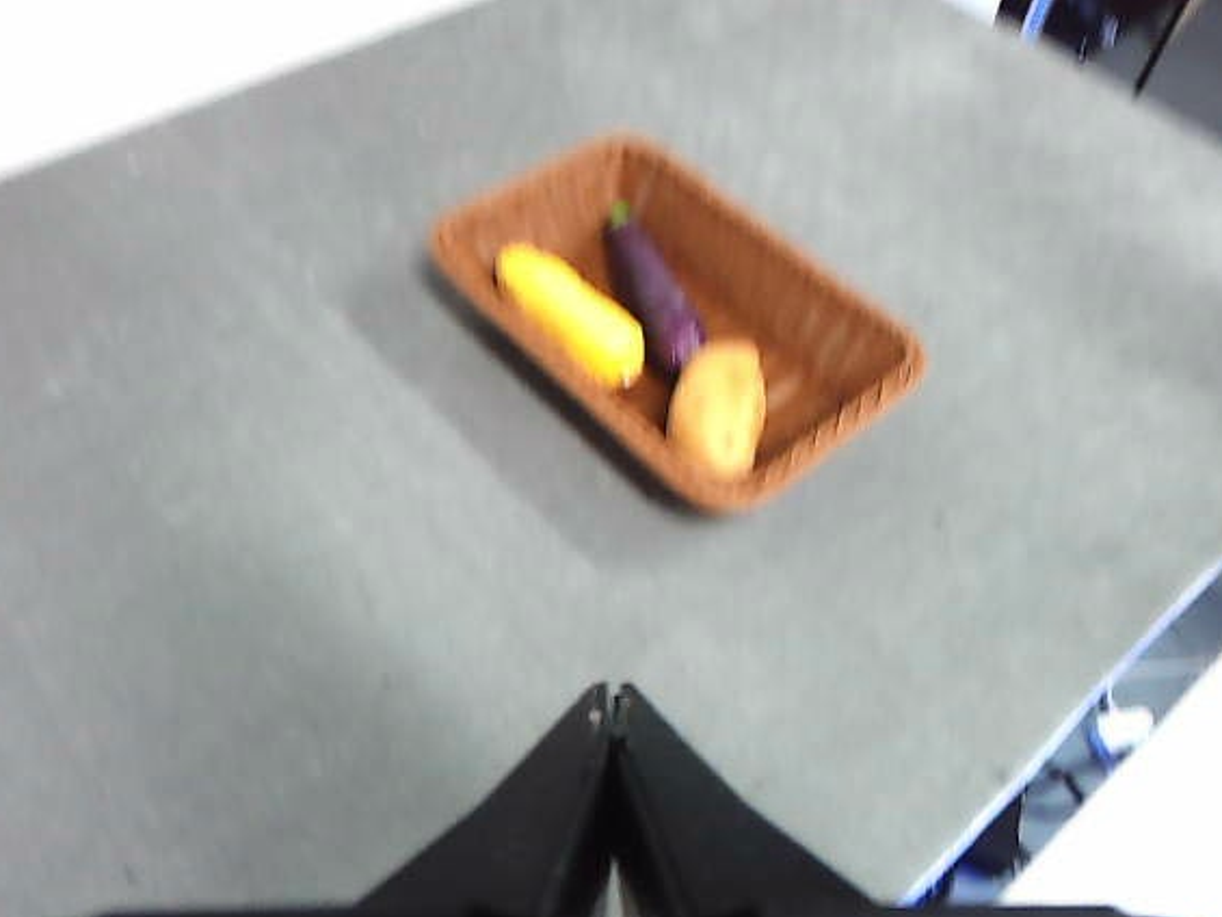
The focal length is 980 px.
<question>Comparing the slim dark purple eggplant seen at (645,284) with the brown woven wicker basket seen at (842,360), is it an error to call the slim dark purple eggplant seen at (645,284) the smaller one?
A. yes
B. no</question>
<answer>B</answer>
<question>Compared with the brown woven wicker basket seen at (842,360), is the slim dark purple eggplant seen at (645,284) the object that calls for a wider grip from the robot hand?
A. no
B. yes</question>
<answer>A</answer>
<question>Which way should the camera turn, right or left, for the brown woven wicker basket seen at (842,360) to leave the frame before whatever is at the centre of the current view does?
A. right
B. left</question>
<answer>B</answer>
